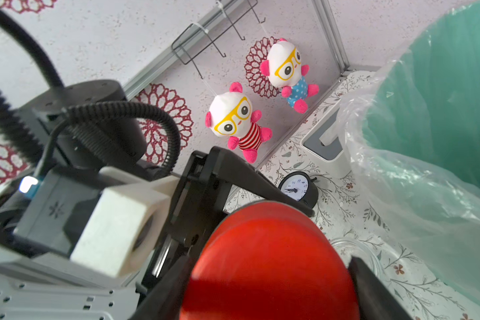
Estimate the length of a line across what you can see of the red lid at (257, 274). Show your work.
Actual span ~ 5.5 cm
Edge pixels: (191, 274), (348, 274)
Apparent span = 348 - 191 = 157 px
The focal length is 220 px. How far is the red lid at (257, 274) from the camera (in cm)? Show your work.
Depth = focal length * actual span / apparent span = 220 * 5.5 / 157 = 7.7 cm
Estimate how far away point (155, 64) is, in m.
0.524
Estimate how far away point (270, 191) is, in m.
0.178
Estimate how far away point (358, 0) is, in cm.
60.6
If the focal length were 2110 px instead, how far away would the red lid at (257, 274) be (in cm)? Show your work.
Depth = focal length * actual span / apparent span = 2110 * 5.5 / 157 = 73.9 cm
